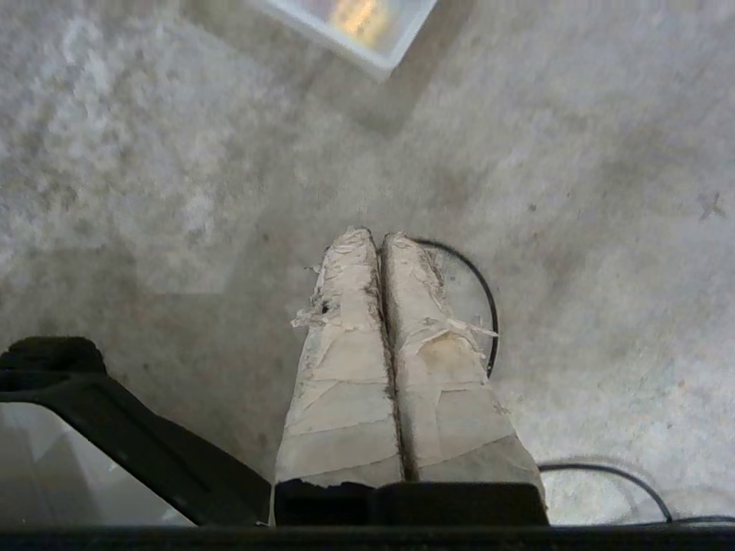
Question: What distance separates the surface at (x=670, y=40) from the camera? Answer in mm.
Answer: The surface at (x=670, y=40) sits about 543 mm away.

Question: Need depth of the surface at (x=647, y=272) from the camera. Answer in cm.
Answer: About 55.8 cm from the camera.

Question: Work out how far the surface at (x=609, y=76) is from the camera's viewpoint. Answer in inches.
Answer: 21.4 in or so.

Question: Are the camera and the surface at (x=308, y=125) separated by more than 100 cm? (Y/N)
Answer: N

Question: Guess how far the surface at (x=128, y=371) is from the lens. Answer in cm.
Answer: Approximately 55.6 cm.

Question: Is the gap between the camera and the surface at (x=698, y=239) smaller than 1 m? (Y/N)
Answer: Y

